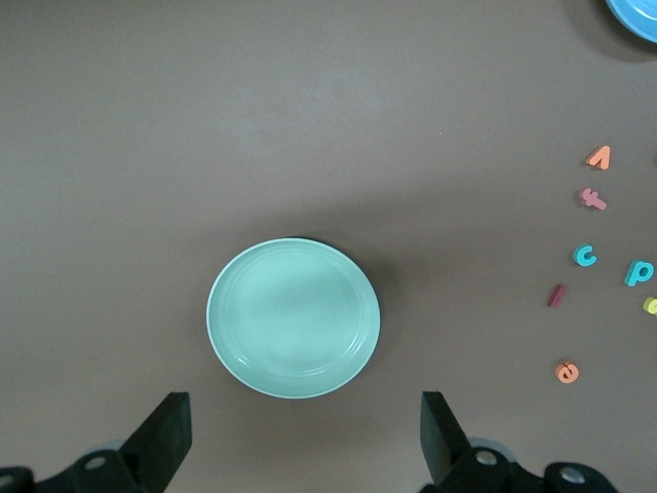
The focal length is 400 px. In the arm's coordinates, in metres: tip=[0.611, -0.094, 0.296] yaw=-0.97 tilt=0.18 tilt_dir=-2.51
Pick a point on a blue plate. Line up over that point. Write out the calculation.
Blue plate: pixel (295, 318)
Where the gripper would land: (320, 241)
Offset right in the picture ≈ -0.033 m
Offset up in the picture ≈ -0.098 m
Picture right, in the arm's axes = (cos(yaw), sin(yaw)) = (cos(-0.97), sin(-0.97)) = (0.565, -0.825)
Picture up, in the arm's axes = (-sin(yaw), cos(yaw)) = (0.825, 0.565)
Move = offset right × picture right + offset up × picture up = -0.033 × (0.565, -0.825) + (-0.098) × (0.825, 0.565) = (-0.099, -0.028) m
New position = tip + move = (0.611, -0.094) + (-0.099, -0.028) = (0.512, -0.122) m
Distance to move = √((-0.099)² + (-0.028)²) = 0.103 m
Lined up already (within 0.02 m)? 0.103 ≥ 0.02, so no
